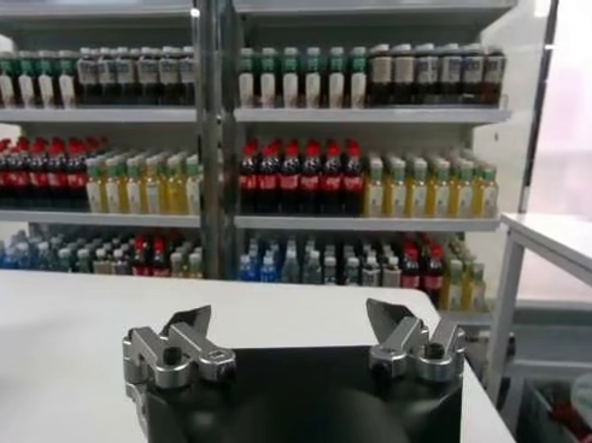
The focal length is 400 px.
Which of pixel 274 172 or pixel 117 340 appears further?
pixel 274 172

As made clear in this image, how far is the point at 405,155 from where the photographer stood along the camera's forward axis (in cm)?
148.0

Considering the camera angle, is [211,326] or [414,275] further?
[414,275]

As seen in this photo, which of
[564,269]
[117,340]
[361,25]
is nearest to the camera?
[117,340]

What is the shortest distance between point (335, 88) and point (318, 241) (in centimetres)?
57.3

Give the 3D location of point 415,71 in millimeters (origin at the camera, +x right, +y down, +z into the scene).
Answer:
(379, -477, 1288)

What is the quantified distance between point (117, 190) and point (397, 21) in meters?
1.159

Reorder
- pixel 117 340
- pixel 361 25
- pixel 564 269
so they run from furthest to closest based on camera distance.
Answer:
pixel 361 25 → pixel 564 269 → pixel 117 340

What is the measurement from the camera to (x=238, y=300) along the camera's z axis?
0.611m

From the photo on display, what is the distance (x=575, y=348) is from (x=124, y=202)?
1.819 m

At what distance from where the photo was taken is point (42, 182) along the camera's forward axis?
1.393 metres

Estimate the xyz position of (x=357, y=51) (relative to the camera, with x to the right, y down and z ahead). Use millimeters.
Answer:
(196, -547, 1294)

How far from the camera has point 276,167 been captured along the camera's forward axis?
53.45 inches

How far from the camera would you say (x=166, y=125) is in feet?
5.284

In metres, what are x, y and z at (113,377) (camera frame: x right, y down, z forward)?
(-0.200, 0.171, 0.426)

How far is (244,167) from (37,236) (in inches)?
35.50

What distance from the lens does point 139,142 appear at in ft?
5.372

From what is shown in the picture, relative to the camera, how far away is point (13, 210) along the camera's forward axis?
1.403m

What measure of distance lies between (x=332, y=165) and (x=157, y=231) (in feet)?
2.480

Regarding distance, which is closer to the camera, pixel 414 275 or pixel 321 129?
pixel 414 275

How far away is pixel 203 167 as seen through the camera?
1245 mm

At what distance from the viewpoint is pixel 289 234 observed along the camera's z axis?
1.589 m

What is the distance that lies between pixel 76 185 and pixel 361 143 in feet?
3.559
